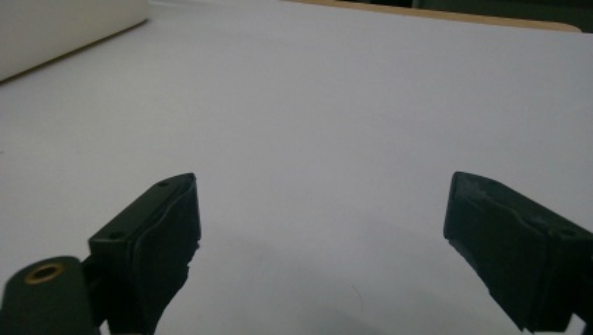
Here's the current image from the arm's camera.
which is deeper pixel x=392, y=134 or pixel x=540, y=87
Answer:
pixel x=540, y=87
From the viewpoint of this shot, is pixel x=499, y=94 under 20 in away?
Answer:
yep
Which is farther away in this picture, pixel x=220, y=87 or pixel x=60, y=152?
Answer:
pixel x=220, y=87
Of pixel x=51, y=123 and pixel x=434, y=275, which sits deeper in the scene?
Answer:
pixel x=51, y=123
